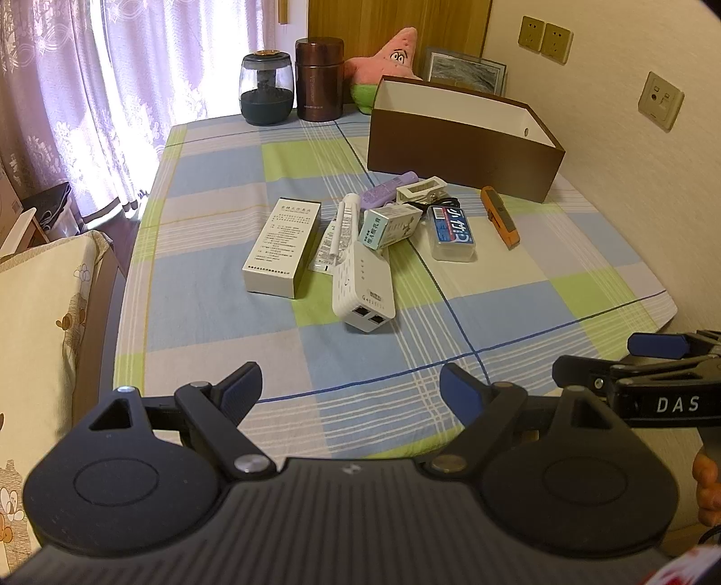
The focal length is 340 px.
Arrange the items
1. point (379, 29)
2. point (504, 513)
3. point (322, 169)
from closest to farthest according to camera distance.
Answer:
point (504, 513) < point (322, 169) < point (379, 29)

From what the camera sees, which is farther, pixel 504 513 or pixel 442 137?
pixel 442 137

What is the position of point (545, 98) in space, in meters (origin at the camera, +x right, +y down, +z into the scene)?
(0.462, -0.449, 0.608)

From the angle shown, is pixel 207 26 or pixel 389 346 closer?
pixel 389 346

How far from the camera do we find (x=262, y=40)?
1224 mm

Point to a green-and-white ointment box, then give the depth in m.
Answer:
(390, 227), 0.360 m

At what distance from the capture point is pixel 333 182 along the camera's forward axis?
0.535 meters

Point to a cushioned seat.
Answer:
[41, 315]

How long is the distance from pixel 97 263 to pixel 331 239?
0.854 m

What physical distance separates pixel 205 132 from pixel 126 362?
22.08 inches

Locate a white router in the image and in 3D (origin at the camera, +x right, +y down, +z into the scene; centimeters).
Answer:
(363, 288), at (1.1, 0.1, 32.4)

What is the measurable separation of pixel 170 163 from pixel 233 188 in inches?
7.49

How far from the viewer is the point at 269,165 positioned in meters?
0.561

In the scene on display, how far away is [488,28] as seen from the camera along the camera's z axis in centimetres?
68.1

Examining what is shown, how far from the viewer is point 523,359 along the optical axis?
33.8 centimetres

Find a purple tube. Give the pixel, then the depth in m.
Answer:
(390, 188), 0.498 m

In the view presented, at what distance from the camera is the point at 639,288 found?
1.386 ft

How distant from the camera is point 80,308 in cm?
66.7

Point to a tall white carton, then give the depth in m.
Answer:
(283,246), 0.375 m

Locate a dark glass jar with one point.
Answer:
[265,89]

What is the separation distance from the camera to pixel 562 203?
0.555 m

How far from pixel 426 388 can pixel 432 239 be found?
205 mm

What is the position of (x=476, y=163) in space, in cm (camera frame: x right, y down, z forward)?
(20.9, -20.9, 51.2)
